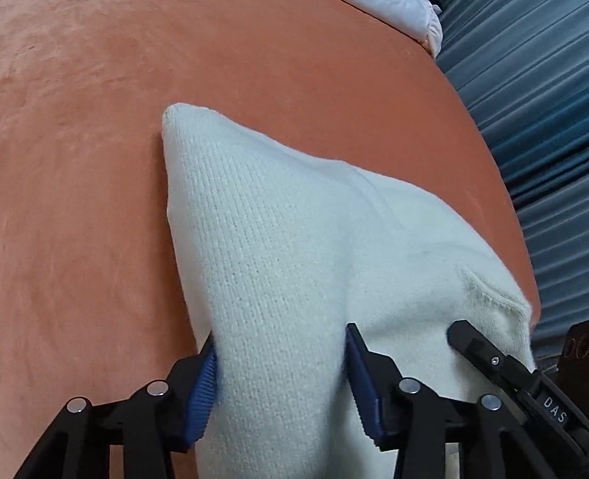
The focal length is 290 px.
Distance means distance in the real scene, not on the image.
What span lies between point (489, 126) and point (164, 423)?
5.705 ft

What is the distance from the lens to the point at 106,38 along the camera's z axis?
210 millimetres

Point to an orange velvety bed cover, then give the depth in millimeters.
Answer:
[48, 163], 149 millimeters

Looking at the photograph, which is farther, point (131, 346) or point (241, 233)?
point (131, 346)

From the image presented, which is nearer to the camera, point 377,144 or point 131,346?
point 131,346

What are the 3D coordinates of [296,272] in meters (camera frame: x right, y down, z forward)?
(0.001, 0.013, 0.118)

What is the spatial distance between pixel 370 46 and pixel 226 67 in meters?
0.500

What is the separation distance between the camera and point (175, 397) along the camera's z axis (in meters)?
0.070

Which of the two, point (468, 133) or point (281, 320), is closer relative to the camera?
point (281, 320)

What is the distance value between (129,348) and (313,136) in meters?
0.269

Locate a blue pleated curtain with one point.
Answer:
(565, 92)

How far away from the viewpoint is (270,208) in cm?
13.0

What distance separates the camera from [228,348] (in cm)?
10.1

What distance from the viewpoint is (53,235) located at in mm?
139

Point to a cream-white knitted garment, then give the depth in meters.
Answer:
(283, 243), 0.123 meters

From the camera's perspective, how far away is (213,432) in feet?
0.299

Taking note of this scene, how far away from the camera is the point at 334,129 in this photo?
13.07 inches

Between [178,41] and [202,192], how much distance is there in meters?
0.266

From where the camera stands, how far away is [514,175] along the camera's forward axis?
109.7 cm

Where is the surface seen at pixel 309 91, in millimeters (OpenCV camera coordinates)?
(21, -194, 341)
